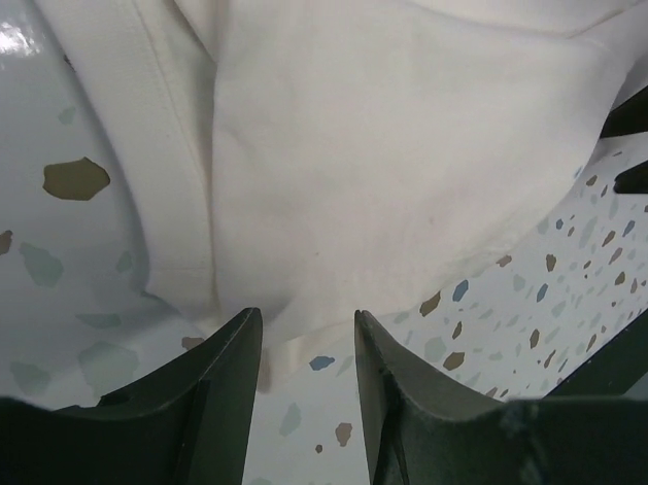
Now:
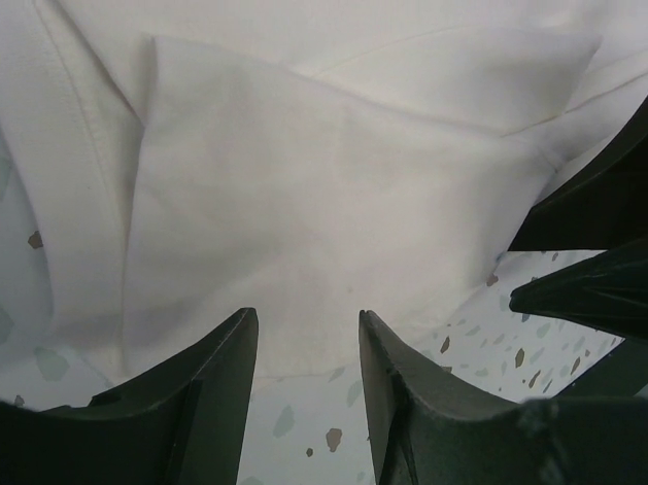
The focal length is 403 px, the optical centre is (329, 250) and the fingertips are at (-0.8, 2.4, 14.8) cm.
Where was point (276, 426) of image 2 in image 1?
[282, 425]
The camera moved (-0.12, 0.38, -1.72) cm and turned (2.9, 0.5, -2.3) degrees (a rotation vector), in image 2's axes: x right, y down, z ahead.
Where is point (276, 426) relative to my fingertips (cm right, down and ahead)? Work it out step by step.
Same point in image 1: (282, 425)
Lens distortion: small
With the camera's turn undone = (282, 425) rotated by (-2.9, -0.5, 2.3) degrees = (270, 448)
Shift in y = 448 - 426 = 22 px
Pixels from centre = 448 - 250 = 198 px
Depth = (focal length * move down - pixels from centre * move ahead) / shift = (403 * 0.38 - 198 * (-1.72)) / 22 = (153.14 - (-340.56)) / 22 = 493.7 / 22 = 22.4 cm
Right of the camera = (x - centre x) * depth / focal length = (276 - 329) * 22.4 / 403 = -2.9 cm
Down from the camera = (y - centre y) * depth / focal length = (426 - 250) * 22.4 / 403 = 9.8 cm
From the fingertips = (right, down, depth) - fingertips = (-2.9, 9.8, 22.4) - (-0.8, 2.4, 14.8) = (-2.1, 7.4, 7.6) cm
Between the fingers? no
